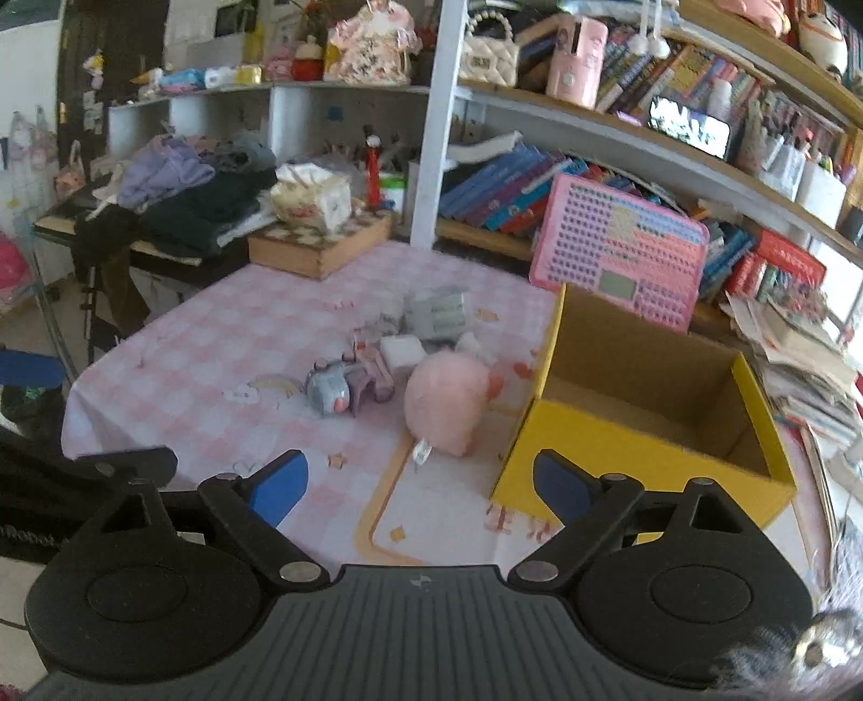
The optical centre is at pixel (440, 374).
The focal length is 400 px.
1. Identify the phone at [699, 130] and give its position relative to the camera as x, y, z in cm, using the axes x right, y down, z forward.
(48.7, -39.7, 48.2)
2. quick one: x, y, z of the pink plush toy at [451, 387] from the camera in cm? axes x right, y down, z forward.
(2.7, 2.3, 32.4)
